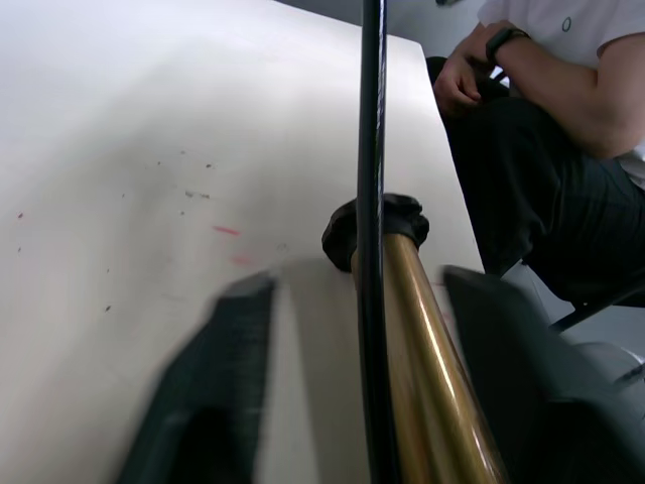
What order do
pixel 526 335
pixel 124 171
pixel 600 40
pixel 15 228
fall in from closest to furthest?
pixel 526 335
pixel 15 228
pixel 124 171
pixel 600 40

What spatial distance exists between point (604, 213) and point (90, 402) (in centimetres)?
74.8

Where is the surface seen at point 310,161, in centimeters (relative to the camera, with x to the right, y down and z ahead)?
(-0.7, -4.5, 21.6)

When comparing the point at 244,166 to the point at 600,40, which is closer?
the point at 244,166

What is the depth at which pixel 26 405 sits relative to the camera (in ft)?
0.33

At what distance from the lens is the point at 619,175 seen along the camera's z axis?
646mm

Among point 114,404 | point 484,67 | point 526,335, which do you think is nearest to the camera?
point 526,335

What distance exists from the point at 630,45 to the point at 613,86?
0.176ft

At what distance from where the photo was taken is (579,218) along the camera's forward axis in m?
0.64

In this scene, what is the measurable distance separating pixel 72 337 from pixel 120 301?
0.02 m

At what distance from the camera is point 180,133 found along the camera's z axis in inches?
8.36

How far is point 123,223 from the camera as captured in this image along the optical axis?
15.4 centimetres

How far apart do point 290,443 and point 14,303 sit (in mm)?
94

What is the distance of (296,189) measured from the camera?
194 millimetres

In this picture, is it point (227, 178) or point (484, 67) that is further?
point (484, 67)

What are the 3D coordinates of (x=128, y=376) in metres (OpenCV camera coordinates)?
(-0.054, 0.037, 0.110)

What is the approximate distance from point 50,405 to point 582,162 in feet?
2.41

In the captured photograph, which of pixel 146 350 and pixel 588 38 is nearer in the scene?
pixel 146 350

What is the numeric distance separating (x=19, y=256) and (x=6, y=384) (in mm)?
49

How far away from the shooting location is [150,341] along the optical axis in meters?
0.12

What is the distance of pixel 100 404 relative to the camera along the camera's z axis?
0.10 meters

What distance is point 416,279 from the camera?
0.12 meters

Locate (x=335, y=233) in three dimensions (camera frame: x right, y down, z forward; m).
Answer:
(0.004, -0.004, 0.139)
